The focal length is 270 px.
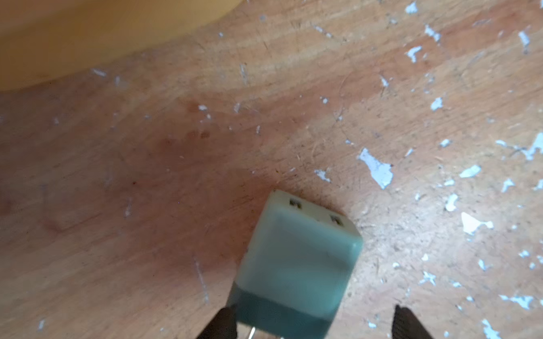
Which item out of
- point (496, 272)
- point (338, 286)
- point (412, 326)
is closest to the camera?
point (412, 326)

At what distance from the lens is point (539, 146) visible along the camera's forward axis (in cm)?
10.8

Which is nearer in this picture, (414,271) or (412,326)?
(412,326)

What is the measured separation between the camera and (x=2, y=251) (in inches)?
5.32

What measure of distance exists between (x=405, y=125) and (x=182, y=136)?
0.316 feet

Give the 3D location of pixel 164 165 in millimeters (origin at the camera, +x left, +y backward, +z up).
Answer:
(44, -124, 2)

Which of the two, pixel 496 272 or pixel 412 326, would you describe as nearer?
pixel 412 326

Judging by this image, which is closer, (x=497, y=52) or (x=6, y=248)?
(x=497, y=52)

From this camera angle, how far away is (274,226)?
3.85 inches

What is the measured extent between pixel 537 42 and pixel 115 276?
0.210 metres

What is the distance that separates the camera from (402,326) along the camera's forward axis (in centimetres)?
7.9

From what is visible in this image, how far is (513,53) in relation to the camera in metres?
0.103

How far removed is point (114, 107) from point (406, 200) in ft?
0.428

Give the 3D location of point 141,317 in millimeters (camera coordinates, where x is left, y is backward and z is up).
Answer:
(58, -135, -64)

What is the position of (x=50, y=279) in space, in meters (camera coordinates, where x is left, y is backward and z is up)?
(0.095, -0.136, -0.045)

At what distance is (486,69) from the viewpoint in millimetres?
106

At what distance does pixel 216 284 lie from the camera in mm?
130

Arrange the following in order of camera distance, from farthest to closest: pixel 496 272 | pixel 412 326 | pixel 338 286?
pixel 496 272 → pixel 338 286 → pixel 412 326

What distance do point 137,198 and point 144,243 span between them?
0.064 ft

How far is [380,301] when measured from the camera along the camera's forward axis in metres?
0.126

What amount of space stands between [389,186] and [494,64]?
0.067m

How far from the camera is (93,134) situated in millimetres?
124
